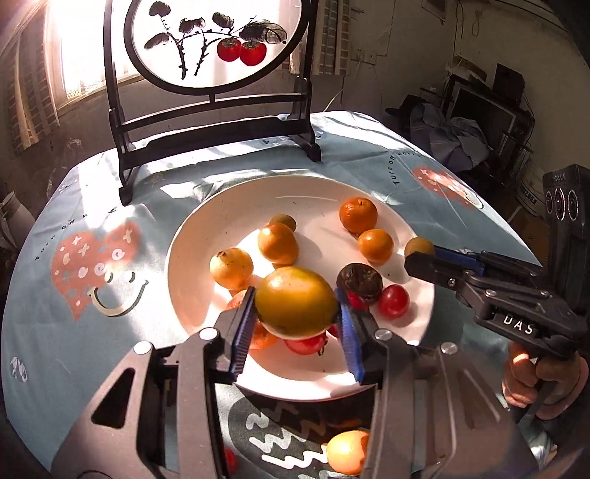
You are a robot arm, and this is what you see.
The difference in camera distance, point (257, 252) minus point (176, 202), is -4.4 centimetres.
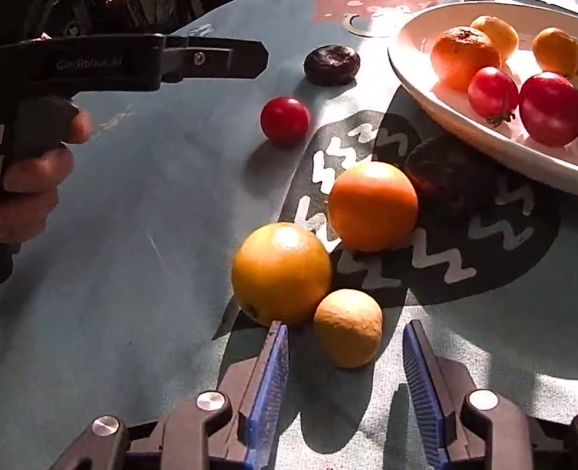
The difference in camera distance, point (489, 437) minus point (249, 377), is -3.5 centimetres.
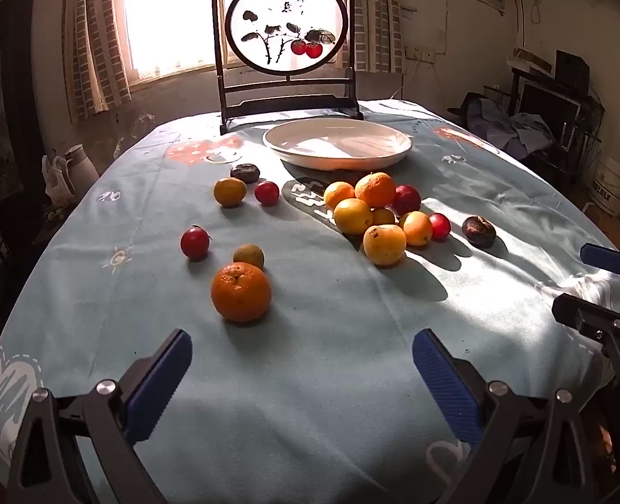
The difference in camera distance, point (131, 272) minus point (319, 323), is 4.0 centimetres.
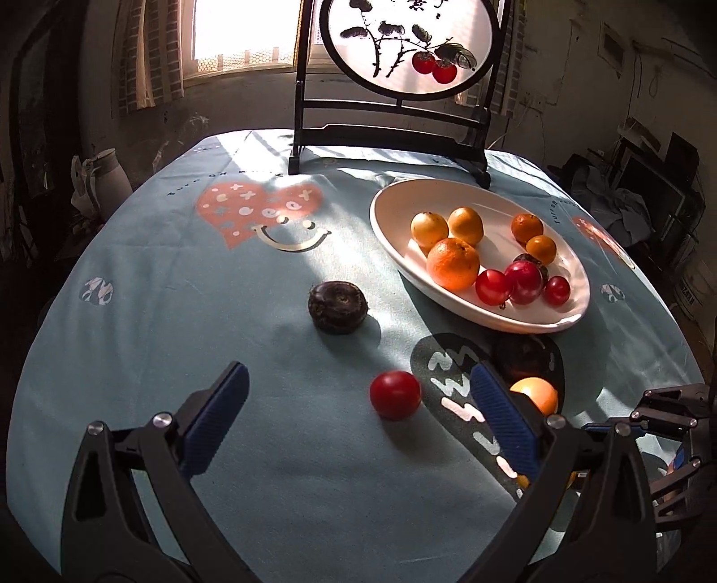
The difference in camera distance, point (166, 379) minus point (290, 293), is -7.1 centimetres.
